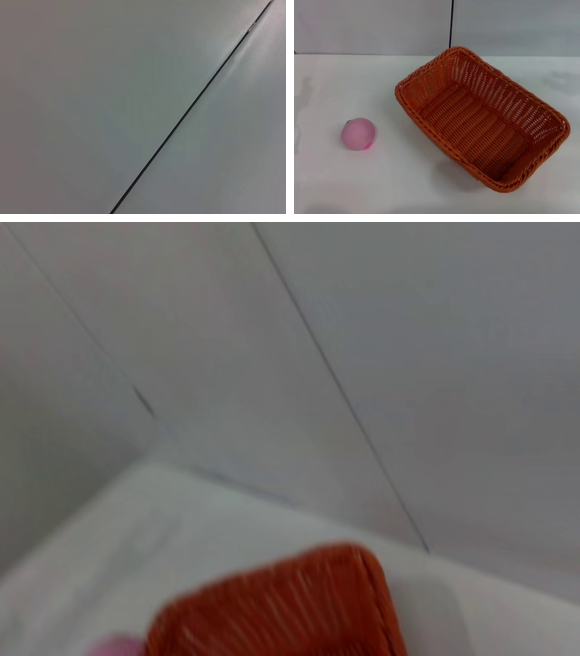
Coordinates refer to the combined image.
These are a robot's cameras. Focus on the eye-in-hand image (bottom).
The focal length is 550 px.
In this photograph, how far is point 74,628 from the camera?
0.720 meters

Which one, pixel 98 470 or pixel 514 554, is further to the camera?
pixel 98 470

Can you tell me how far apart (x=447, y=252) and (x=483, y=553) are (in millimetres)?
282

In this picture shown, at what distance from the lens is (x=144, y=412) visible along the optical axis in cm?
78.7

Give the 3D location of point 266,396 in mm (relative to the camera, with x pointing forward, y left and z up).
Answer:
(530, 28, 42)

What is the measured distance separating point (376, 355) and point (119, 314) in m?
0.361

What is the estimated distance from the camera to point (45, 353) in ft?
2.889

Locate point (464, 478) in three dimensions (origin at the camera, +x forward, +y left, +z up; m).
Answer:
(0.413, -0.126, -0.029)

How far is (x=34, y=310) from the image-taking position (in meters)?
0.780

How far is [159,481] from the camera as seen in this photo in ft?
3.061

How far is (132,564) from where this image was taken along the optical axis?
2.532ft

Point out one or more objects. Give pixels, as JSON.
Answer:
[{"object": "pink peach", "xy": [113, 645]}, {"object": "orange basket", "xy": [281, 606]}]

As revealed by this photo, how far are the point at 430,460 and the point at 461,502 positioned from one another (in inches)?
1.76

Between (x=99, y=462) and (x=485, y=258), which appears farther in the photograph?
(x=99, y=462)

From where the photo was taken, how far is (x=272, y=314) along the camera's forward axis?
0.428 metres

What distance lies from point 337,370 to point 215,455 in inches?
13.98

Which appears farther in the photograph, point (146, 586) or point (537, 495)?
point (146, 586)

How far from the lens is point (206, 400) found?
62.9 centimetres
